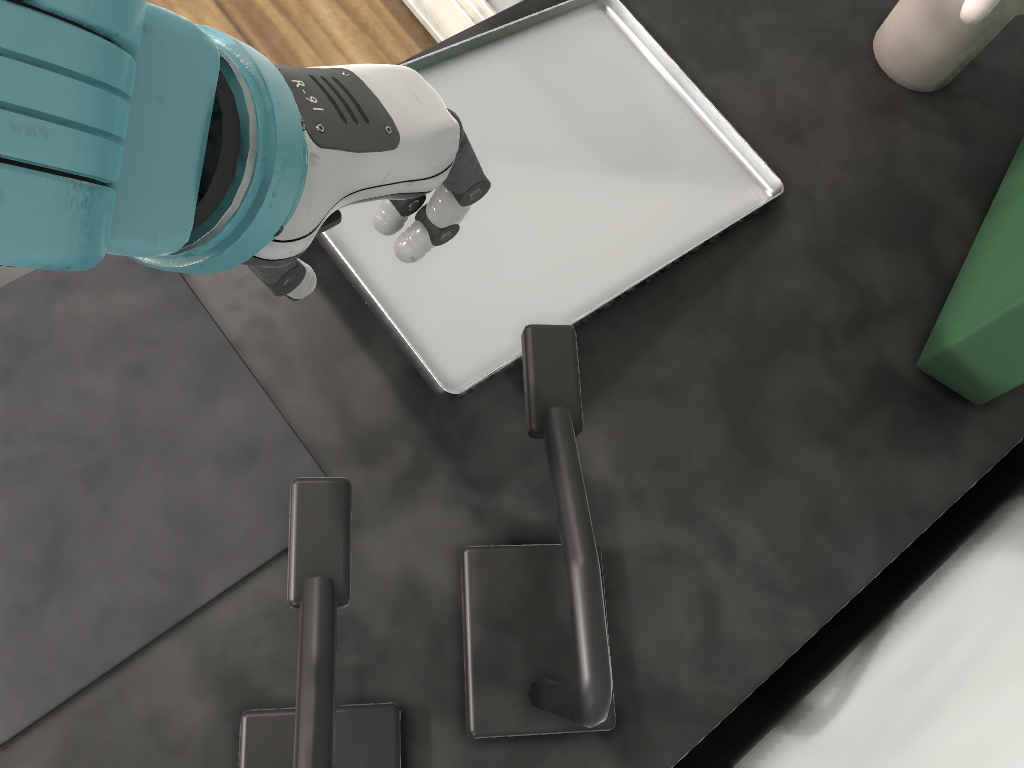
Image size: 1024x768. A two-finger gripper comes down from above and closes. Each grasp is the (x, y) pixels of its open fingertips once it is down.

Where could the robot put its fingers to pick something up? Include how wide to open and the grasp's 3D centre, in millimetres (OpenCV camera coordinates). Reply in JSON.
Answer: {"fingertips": [[526, 521], [602, 511]], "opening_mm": 38, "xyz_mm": [25, 63, 437]}

